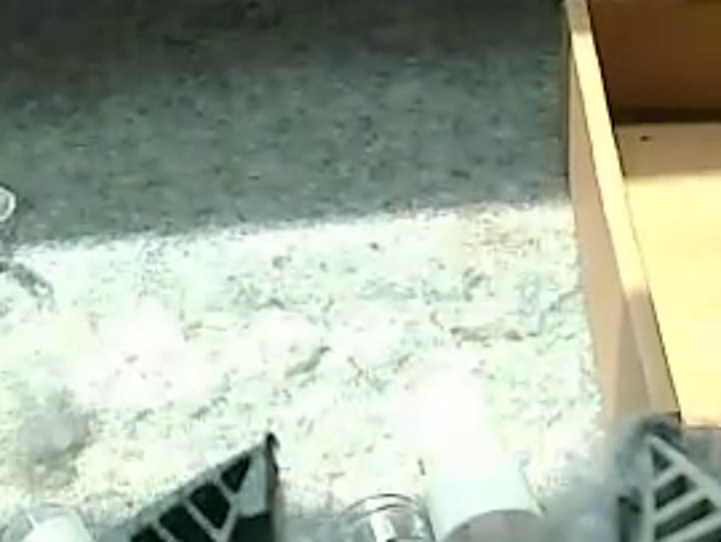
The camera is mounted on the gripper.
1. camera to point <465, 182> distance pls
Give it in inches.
Roughly 13.4 inches from the viewpoint.
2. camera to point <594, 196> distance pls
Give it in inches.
Roughly 11.3 inches from the viewpoint.
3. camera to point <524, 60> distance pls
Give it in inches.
Roughly 15.0 inches from the viewpoint.
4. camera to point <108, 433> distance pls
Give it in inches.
Roughly 10.9 inches from the viewpoint.
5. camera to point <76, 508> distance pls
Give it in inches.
Roughly 10.3 inches from the viewpoint.
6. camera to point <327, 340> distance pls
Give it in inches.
Roughly 11.7 inches from the viewpoint.
